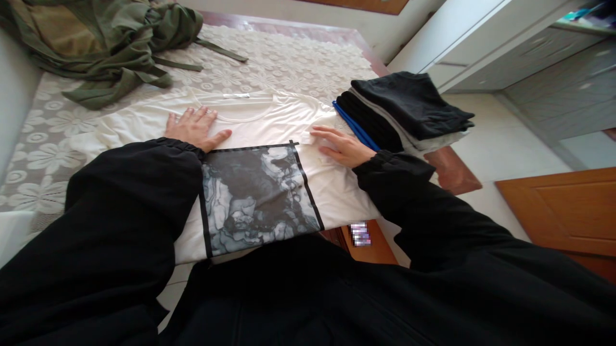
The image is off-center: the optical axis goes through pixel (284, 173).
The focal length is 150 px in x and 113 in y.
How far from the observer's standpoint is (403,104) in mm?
347

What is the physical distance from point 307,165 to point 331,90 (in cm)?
35.3

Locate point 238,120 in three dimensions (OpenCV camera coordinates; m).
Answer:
(-0.112, -0.169, 0.364)

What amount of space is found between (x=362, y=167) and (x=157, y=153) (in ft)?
1.15

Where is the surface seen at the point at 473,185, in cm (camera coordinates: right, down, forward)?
(54.6, 5.1, 43.4)

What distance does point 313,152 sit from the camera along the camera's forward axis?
0.36 metres

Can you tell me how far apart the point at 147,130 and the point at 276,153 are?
272 mm

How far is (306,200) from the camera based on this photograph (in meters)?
0.31

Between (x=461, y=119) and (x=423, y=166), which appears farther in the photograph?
(x=461, y=119)

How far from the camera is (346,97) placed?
0.41m

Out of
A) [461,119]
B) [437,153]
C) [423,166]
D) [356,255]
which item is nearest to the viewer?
[423,166]

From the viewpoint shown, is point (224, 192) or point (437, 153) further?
point (437, 153)

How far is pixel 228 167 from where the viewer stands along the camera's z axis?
0.31 metres

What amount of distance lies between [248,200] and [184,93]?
0.38 m

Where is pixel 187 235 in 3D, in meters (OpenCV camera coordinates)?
(-0.164, 0.141, 0.253)

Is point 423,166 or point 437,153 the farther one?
point 437,153

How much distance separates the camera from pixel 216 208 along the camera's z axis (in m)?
0.28

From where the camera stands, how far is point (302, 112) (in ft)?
1.34

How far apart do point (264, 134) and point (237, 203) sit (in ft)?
0.71

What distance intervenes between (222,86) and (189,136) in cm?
24.3

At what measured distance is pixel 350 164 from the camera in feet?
0.99

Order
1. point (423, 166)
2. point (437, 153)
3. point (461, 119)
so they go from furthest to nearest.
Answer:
point (437, 153)
point (461, 119)
point (423, 166)

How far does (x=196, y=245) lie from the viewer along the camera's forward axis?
0.827ft
